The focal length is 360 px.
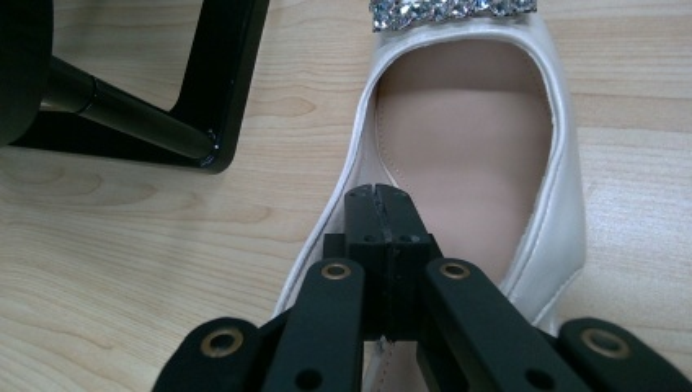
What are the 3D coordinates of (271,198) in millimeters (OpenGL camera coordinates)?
(-38, -1, -185)

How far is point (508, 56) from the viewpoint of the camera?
0.457ft

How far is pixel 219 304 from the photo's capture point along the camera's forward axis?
184 mm

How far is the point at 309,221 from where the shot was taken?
0.174m

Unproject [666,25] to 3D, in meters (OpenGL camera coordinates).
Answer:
(0.124, 0.066, -0.137)

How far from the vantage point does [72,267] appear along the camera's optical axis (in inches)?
9.02

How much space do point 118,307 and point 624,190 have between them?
10.25 inches

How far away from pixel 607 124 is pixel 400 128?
82 mm

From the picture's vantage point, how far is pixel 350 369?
0.049 meters

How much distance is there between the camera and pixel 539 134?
14.2 centimetres

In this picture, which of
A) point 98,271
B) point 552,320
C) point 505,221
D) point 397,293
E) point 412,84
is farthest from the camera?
point 98,271

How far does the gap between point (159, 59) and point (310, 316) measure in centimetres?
23.8

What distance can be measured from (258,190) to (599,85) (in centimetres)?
16.0

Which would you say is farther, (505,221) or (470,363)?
(505,221)

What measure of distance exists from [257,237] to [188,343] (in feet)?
0.421

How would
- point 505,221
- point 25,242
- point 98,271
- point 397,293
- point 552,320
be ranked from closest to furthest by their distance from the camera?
point 397,293, point 552,320, point 505,221, point 98,271, point 25,242

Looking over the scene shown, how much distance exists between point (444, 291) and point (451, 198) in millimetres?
92

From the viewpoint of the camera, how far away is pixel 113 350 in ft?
0.672

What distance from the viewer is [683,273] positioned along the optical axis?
0.396ft

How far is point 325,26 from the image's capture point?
192 millimetres

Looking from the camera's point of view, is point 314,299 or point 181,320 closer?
point 314,299

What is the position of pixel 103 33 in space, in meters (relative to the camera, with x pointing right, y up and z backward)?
(-0.180, 0.121, -0.262)

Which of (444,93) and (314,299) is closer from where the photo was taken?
(314,299)
